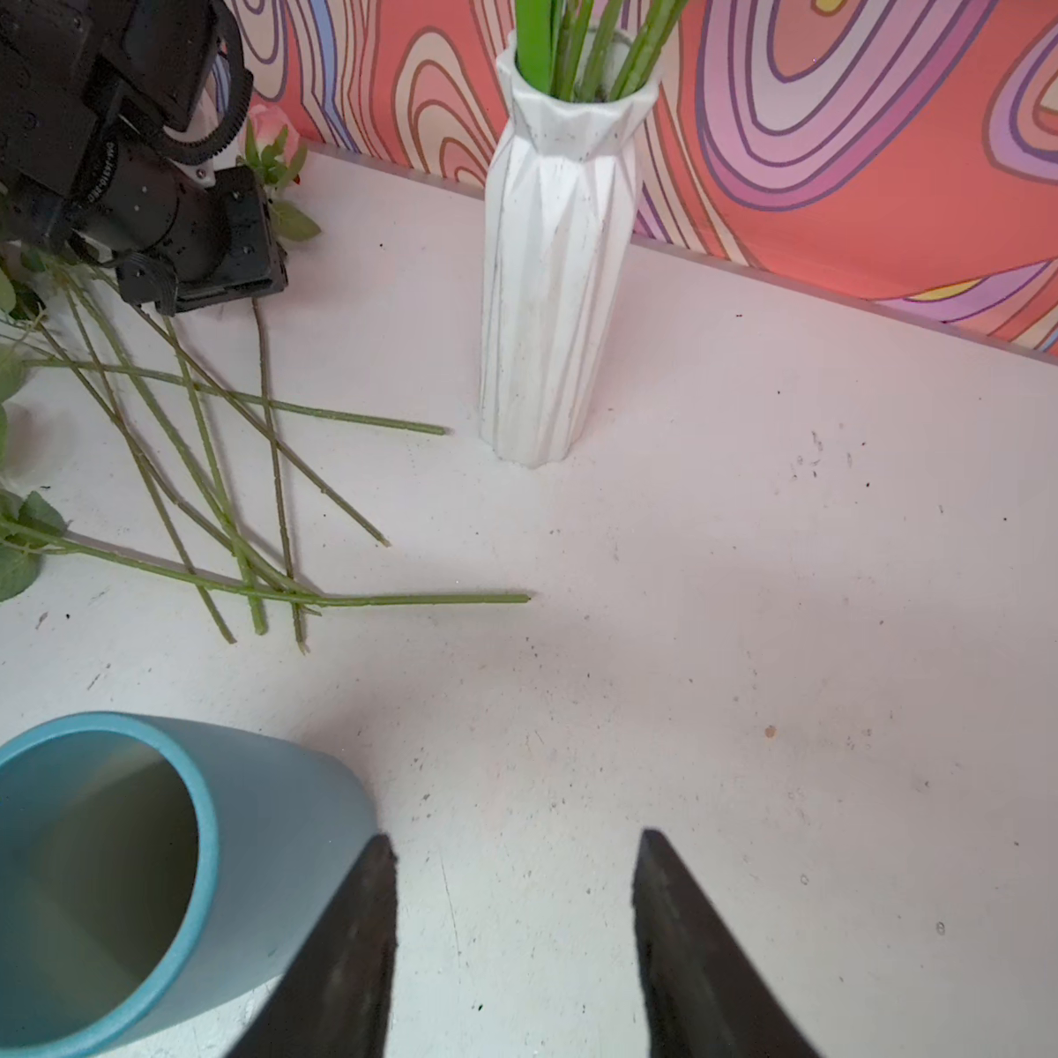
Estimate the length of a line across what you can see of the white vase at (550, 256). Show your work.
Physical span ≈ 7.3 cm
Opposite edges: (486, 245), (620, 270)
Span in the image = √((620 - 486)² + (270 - 245)²) = 136 px
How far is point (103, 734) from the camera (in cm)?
15.8
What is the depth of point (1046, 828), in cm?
36.6
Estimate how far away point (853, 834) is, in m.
0.358
